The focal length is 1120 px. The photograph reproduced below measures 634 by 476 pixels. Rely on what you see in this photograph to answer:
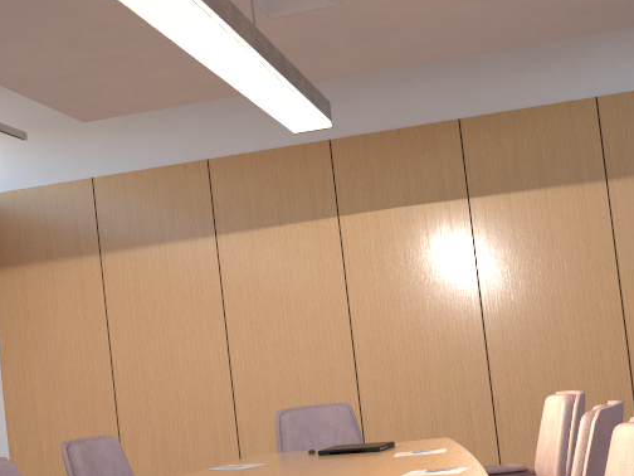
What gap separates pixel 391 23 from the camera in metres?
6.56

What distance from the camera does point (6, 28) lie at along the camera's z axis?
19.0 ft

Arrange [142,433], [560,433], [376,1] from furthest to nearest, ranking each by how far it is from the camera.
[142,433]
[376,1]
[560,433]

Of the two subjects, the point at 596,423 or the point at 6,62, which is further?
the point at 6,62

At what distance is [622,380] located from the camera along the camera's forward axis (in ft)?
29.1

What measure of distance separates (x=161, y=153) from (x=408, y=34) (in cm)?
357

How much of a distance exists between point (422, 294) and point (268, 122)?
1973 millimetres

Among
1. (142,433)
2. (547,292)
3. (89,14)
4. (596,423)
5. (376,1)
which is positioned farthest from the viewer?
(142,433)

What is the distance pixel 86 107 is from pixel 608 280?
4.27 metres

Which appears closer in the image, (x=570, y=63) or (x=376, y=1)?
(x=376, y=1)

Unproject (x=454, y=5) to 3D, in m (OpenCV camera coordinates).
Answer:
(0.76, -1.29, 6.38)

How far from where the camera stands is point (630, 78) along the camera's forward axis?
356 inches

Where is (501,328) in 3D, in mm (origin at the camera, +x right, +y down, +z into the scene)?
(1487, 731, 9084)

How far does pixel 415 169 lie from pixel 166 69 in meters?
3.00

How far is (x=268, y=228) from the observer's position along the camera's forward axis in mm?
9553

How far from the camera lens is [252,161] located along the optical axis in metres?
9.63

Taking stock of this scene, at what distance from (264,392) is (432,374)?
1.43 m

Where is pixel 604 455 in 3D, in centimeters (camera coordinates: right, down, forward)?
(99, 75, 387)

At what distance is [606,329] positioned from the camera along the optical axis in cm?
892

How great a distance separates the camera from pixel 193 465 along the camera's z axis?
9.52 metres

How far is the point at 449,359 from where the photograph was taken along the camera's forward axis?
30.0 feet

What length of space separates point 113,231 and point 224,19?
20.1 feet

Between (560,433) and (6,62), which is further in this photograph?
(6,62)
